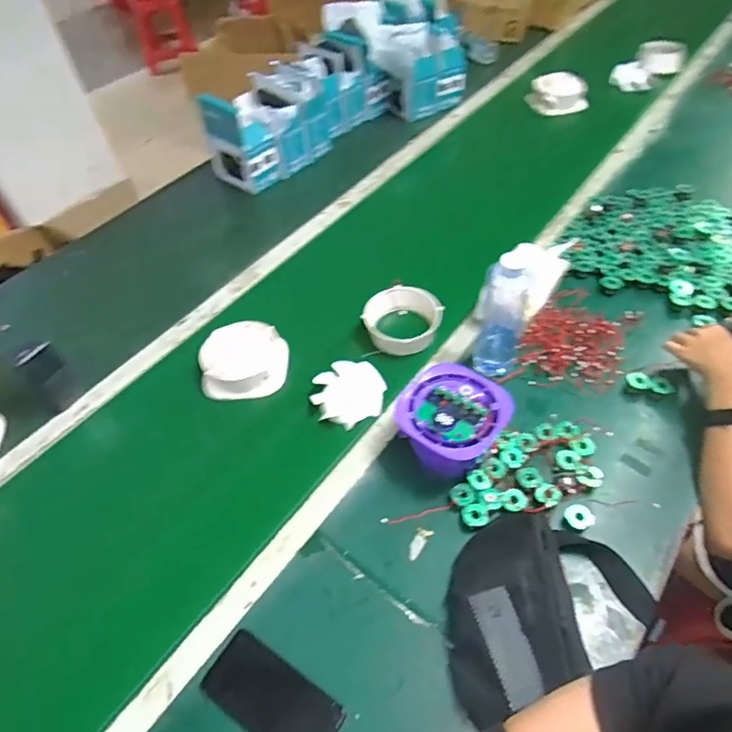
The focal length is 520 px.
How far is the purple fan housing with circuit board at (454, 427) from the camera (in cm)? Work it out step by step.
Opposite edges: (495, 382), (425, 469)
True span: about 16.1 cm
Apparent span = sqrt((495 - 425)^2 + (469 - 382)^2) = 112 px
Depth = focal length * true span / apparent span = 520 * 16.1 / 112 = 74.8 cm
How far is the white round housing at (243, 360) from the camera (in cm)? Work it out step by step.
Opposite edges: (197, 359), (289, 359)
True span: about 15.6 cm
Apparent span = 289 - 197 = 92 px
Depth = focal length * true span / apparent span = 520 * 15.6 / 92 = 88.2 cm
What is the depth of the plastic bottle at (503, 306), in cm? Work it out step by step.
Opposite edges: (510, 250), (495, 377)
True span: about 19.6 cm
Apparent span = sqrt((510 - 495)^2 + (377 - 250)^2) = 128 px
Depth = focal length * true span / apparent span = 520 * 19.6 / 128 = 79.6 cm
